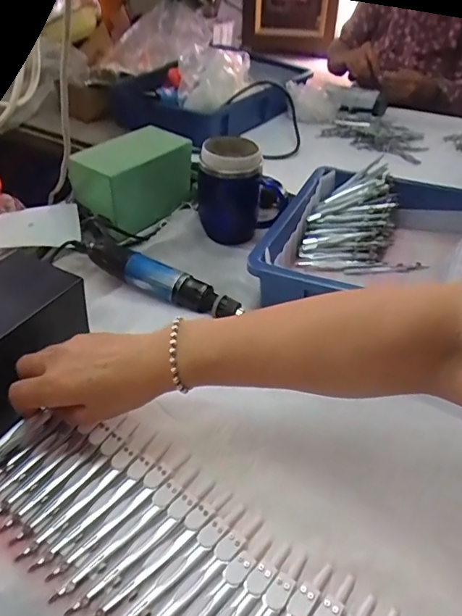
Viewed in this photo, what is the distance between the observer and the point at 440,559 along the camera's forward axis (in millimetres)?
329

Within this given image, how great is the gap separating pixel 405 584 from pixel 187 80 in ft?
3.252

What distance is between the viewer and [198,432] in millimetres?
408

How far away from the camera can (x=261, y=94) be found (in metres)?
1.063

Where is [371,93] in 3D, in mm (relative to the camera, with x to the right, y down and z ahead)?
(369, -563, 1202)

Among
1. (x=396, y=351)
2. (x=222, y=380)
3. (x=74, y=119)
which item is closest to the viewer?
(x=396, y=351)

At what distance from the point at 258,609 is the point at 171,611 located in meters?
0.058

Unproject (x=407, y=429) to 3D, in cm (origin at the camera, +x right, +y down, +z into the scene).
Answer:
(15.6, 10.7, 40.6)

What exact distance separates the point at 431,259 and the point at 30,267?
1.590 feet

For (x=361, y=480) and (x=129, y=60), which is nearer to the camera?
(x=361, y=480)

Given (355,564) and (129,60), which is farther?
(129,60)

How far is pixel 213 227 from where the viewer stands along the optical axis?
66.2 centimetres

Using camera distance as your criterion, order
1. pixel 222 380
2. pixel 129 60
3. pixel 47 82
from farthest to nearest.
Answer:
pixel 129 60 > pixel 47 82 > pixel 222 380

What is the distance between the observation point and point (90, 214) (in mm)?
654

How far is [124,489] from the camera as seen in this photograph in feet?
1.212

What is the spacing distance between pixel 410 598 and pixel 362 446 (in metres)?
0.117

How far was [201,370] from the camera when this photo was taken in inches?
13.54

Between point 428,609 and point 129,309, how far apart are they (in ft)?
1.328

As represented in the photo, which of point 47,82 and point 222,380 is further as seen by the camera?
point 47,82

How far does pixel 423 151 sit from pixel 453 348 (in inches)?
31.64

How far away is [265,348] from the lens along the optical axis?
0.329 m

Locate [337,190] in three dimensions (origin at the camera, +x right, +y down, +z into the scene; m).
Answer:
(0.157, -0.172, 0.672)

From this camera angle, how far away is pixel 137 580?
320 mm
